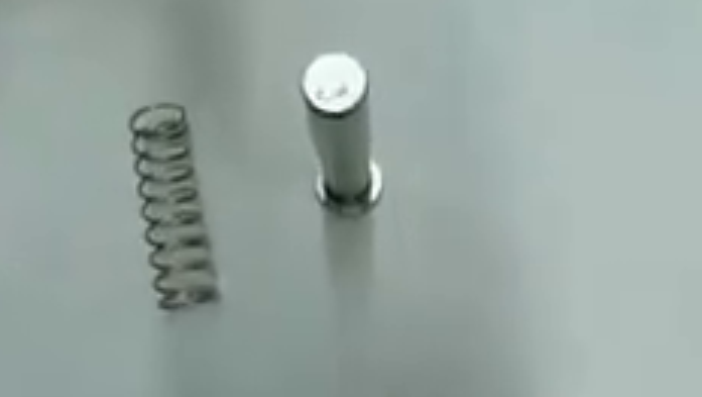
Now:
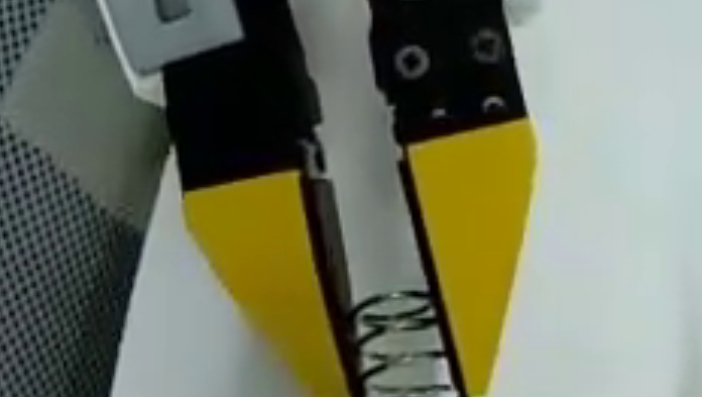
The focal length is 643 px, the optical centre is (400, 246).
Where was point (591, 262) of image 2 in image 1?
[207, 31]
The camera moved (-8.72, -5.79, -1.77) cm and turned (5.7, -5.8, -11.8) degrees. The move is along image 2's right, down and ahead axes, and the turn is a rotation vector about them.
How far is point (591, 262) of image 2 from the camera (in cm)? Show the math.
Same point in image 1: (207, 31)
Lens distortion: too large to triangulate
Depth ~ 20.1 cm
